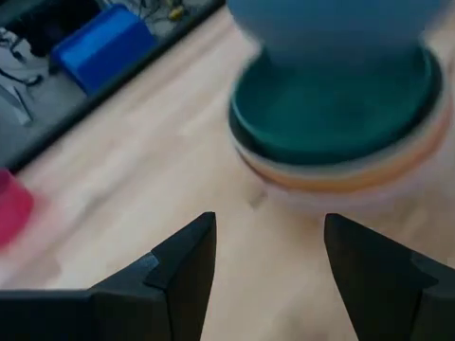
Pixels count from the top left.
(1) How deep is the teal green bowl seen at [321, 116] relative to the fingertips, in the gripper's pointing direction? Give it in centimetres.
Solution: About 14.6 cm
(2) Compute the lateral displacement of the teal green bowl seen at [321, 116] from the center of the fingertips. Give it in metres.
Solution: Right by 0.050 m
